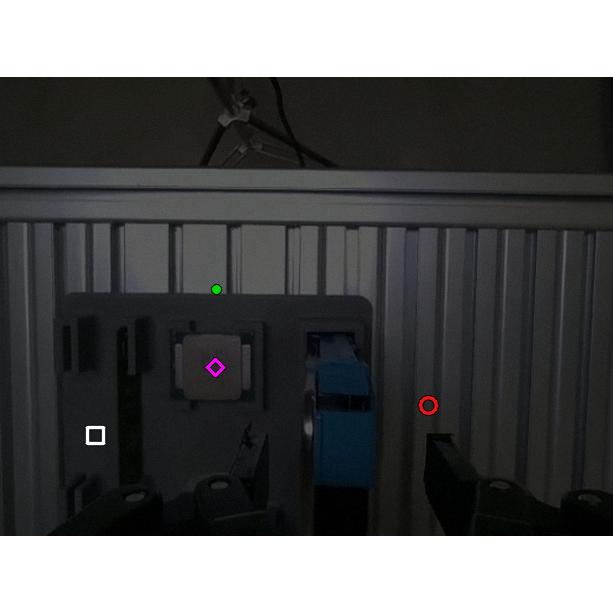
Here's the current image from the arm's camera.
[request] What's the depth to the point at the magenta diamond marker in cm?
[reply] Estimated at 29.4 centimetres.
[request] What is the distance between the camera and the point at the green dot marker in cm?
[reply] I'd estimate 31.2 centimetres.
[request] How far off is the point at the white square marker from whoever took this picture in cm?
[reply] 31.4 centimetres, roughly.
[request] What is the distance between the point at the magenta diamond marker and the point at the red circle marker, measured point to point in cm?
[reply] Roughly 14.6 centimetres.
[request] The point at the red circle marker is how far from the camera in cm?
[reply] I'd estimate 31.6 centimetres.
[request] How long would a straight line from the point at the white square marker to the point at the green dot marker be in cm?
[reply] roughly 12.9 centimetres
